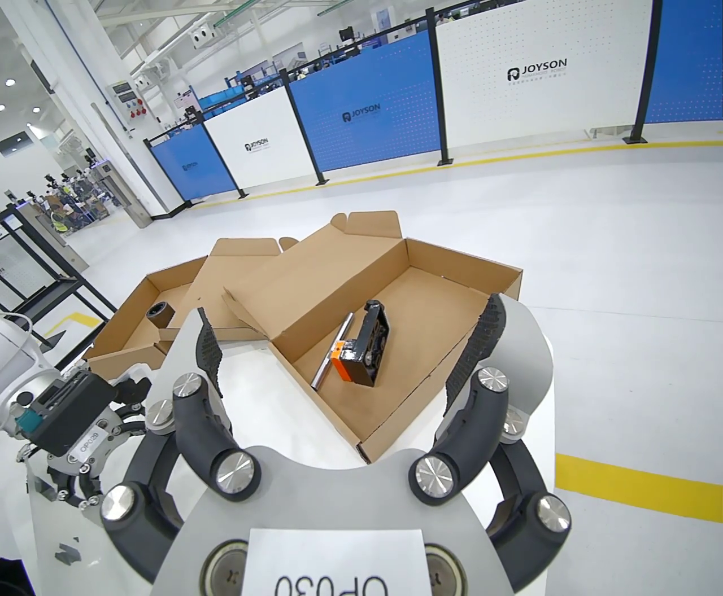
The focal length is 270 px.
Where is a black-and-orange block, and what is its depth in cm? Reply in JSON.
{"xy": [366, 345], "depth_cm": 36.2}
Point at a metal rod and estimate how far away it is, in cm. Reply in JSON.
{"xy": [322, 370], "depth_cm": 41.6}
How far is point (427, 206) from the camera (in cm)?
201.0
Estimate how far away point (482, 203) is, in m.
1.815
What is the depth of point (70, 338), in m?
2.201
